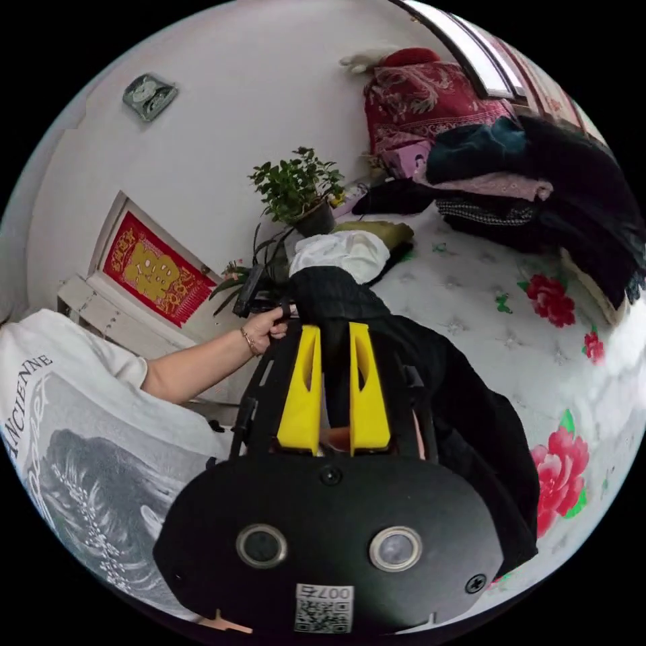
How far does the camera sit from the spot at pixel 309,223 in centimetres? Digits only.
65.0
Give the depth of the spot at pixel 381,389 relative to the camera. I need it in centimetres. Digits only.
7.5
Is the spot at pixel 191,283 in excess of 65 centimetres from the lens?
yes
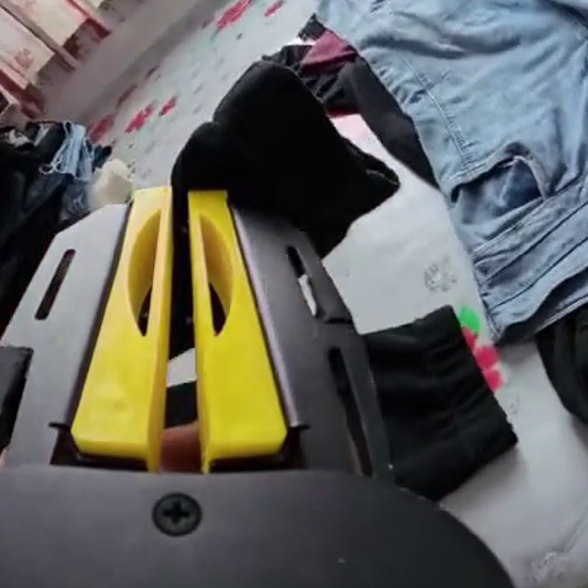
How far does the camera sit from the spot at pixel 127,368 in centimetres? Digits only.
7.0
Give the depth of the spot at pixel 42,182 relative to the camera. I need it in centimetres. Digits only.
72.8
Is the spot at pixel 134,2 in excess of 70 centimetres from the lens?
yes
